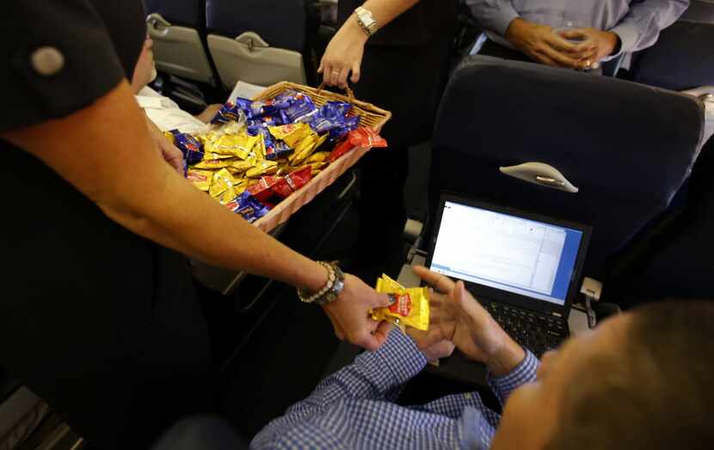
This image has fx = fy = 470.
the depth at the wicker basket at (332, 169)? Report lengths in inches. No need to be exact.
39
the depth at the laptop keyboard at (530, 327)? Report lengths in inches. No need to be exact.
36
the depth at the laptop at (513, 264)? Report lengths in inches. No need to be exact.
37
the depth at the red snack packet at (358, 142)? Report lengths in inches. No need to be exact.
39
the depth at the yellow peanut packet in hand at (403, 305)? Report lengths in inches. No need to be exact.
31
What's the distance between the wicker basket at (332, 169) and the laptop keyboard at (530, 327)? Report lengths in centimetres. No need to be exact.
50
